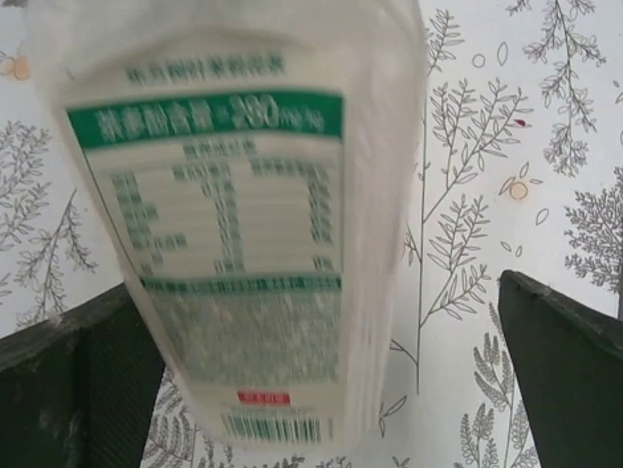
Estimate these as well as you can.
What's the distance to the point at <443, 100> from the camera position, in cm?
22.7 cm
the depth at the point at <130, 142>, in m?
0.078 m
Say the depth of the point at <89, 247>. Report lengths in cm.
23.7 cm
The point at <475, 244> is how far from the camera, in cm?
21.3 cm
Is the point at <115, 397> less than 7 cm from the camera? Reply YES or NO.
NO
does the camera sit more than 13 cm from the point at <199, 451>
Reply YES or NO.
YES
